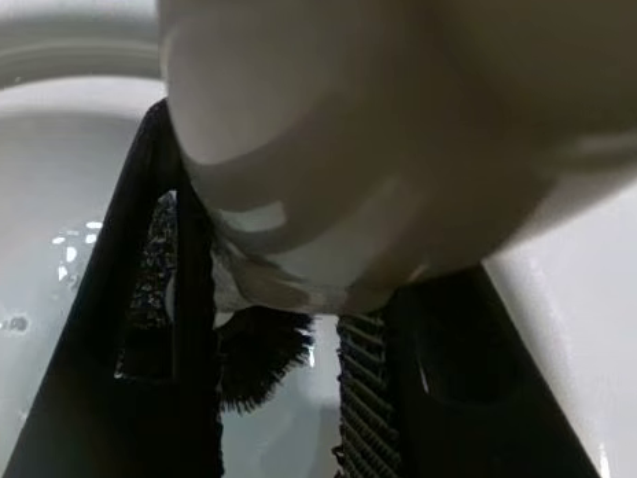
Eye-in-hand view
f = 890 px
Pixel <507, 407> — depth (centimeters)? 8.7 cm
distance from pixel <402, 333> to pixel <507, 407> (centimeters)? 1.2 cm
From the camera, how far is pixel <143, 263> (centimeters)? 9.8 cm
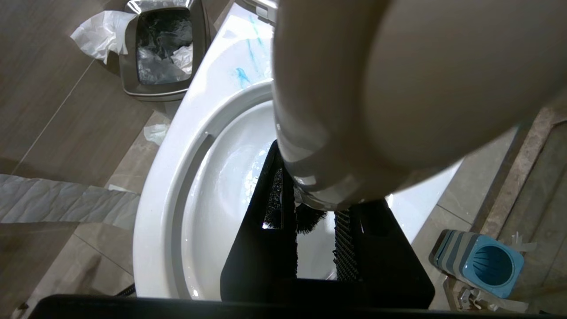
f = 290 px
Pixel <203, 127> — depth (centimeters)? 40.9 cm
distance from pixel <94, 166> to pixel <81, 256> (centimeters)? 26.8 cm
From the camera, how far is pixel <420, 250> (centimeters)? 74.2 cm
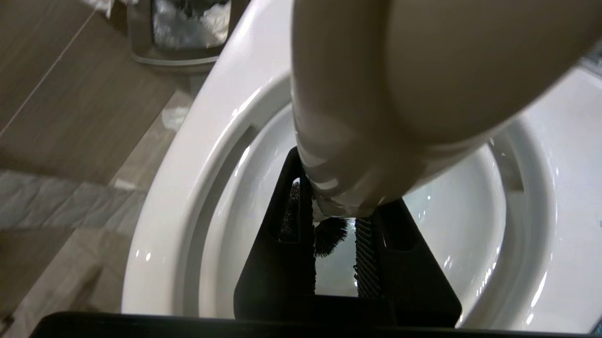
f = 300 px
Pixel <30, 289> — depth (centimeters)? 69.8 cm
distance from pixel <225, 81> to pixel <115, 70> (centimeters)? 41.1 cm
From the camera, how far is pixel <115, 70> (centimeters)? 55.5 cm
